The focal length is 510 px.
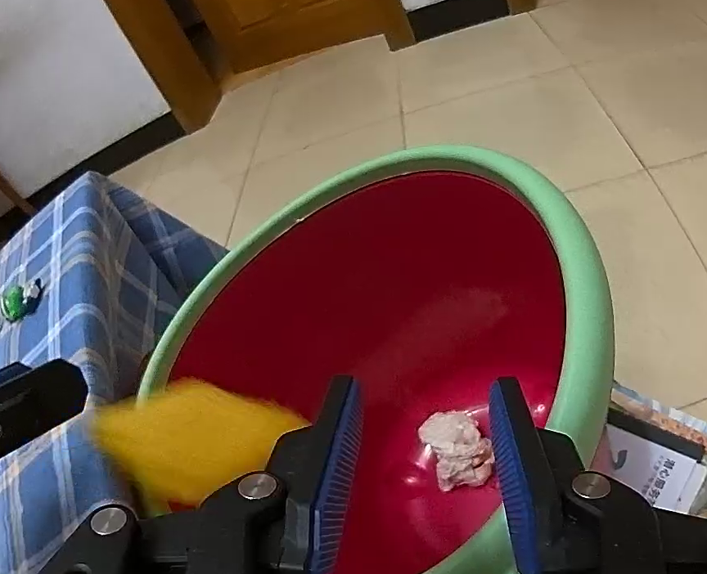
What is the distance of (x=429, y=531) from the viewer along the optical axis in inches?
14.43

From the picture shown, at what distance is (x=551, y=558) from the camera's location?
0.064 m

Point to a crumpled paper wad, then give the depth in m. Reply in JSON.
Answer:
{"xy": [457, 448], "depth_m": 0.389}

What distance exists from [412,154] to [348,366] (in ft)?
0.589

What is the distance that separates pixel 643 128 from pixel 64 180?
2.353 m

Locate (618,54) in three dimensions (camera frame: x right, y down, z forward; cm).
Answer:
(71.9, -65.0, 115.9)

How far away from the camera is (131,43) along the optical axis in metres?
1.641

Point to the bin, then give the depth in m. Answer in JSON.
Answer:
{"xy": [572, 256], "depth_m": 0.170}

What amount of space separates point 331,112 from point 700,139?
1.079 metres

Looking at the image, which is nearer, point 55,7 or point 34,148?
point 55,7

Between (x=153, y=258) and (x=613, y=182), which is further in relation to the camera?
(x=613, y=182)

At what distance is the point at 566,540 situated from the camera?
0.067 m

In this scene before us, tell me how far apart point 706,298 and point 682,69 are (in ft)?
2.441

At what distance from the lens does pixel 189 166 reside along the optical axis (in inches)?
68.24

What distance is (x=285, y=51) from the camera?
1989 mm

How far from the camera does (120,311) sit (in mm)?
400

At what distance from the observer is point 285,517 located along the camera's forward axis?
2.97 inches

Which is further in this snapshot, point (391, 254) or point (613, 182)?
point (613, 182)

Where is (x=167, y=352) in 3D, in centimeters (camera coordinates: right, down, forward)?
(-11.1, 3.9, 28.6)
